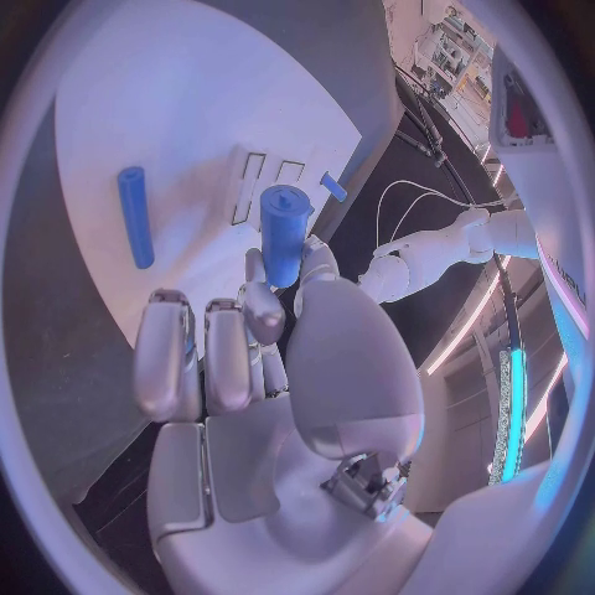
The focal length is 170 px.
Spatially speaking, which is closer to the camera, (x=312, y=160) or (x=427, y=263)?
(x=312, y=160)

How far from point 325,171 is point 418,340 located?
112.0 centimetres

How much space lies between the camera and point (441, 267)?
291mm

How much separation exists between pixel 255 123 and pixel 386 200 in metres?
0.697

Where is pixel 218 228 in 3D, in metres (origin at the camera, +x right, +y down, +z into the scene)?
(-0.069, -0.052, 0.145)

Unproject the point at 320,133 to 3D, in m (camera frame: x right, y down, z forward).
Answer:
(0.034, -0.157, 0.162)

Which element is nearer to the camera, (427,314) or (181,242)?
(181,242)

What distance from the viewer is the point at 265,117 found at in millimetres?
100

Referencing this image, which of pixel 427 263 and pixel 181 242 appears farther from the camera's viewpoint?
pixel 427 263

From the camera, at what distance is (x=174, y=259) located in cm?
12.0

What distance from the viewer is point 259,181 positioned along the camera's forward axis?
0.428 ft

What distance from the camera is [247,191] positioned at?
0.129 m

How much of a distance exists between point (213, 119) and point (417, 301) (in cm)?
115.0

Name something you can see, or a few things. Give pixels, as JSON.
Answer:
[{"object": "blue peg", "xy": [284, 233]}]

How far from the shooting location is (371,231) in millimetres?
688

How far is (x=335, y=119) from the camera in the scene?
16.4 centimetres

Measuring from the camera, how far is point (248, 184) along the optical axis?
0.410 ft
